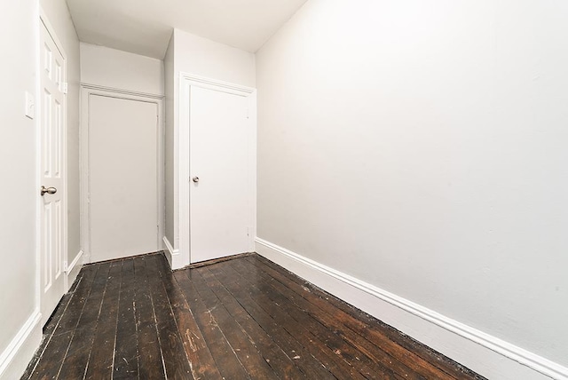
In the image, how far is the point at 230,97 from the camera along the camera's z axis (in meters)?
2.94

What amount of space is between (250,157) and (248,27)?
1404 millimetres

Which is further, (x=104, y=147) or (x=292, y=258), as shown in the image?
(x=104, y=147)

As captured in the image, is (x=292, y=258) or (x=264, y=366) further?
(x=292, y=258)

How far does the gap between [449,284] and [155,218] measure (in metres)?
3.23

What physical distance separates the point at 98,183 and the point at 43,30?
5.74 ft

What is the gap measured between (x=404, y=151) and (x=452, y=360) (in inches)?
46.3

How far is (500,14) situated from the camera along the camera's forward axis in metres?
1.13

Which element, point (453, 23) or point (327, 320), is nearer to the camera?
point (453, 23)

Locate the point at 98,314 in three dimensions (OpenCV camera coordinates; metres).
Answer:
(-1.34, 0.90, 1.76)

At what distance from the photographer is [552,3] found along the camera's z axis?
1.00 m

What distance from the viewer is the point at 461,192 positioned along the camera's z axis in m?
1.28

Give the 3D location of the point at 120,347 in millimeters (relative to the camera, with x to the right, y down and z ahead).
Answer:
(-954, 918, 1418)

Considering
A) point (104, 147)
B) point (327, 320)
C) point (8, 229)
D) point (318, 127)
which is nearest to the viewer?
point (8, 229)

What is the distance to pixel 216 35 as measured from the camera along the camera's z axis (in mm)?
2717

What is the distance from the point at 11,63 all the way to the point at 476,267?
8.25 ft

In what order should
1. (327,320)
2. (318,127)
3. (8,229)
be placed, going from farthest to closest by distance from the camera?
(318,127) → (327,320) → (8,229)

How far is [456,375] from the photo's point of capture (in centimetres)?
120

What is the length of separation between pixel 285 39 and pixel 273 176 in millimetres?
1438

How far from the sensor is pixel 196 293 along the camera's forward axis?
2080mm

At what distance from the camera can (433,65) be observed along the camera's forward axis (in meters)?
1.38

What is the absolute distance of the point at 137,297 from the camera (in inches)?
79.2

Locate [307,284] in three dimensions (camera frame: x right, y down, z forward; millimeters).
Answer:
(216, 869, 2238)
